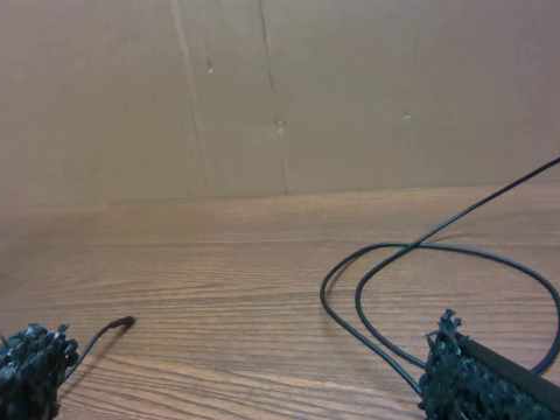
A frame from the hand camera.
Prompt: Report the point-to-point distance between the surface at (x=190, y=273) and the cardboard wall at (x=252, y=93). Report lengths in millimeters. A rough figure will do.
Response: I get 303 mm.

Prompt: Tell me how far into the scene the surface at (x=344, y=149) sits, measured from the camera. Report lengths in millimeters. A rough figure will do.
Response: It's roughly 609 mm from the lens.

Prompt: What's the camera's distance to the cardboard wall at (x=252, y=93)? Report lengths in millimeters. A rough figure will do.
Response: 603 mm from the camera.

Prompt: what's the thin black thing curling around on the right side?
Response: A black cable

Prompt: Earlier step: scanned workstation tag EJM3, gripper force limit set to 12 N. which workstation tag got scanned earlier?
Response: EJM3

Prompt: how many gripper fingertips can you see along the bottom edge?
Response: Two gripper fingertips are visible.

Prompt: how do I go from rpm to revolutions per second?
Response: Divide the rpm value by 60.

Prompt: depth of the surface at (x=286, y=356)
Report lengths in millimeters. A rough figure will do.
Response: About 336 mm.

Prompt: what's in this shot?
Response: A black cable lies looped on a wood-grain surface in front of a tan, cardboard-like wall, with two dark, ragged gripper tips at the bottom.

